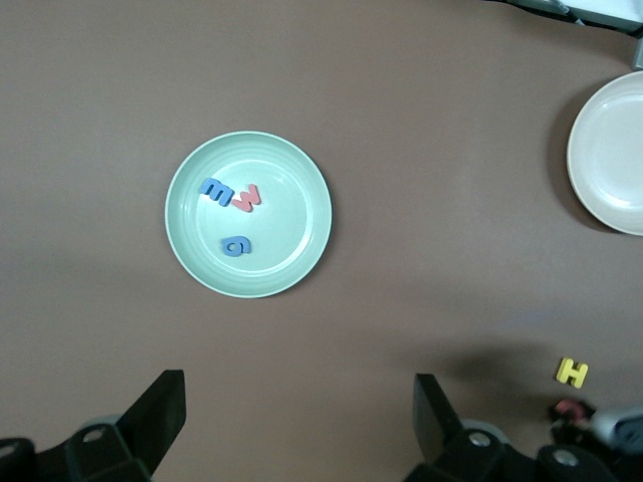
**What would you say the width of the plate located at column 279, row 216 is?
[1] 9.4 cm
[2] 4.4 cm
[3] 19.8 cm**
3

**what depth is the plate located at column 279, row 216 at
[1] 48.6 cm
[2] 30.7 cm**
1

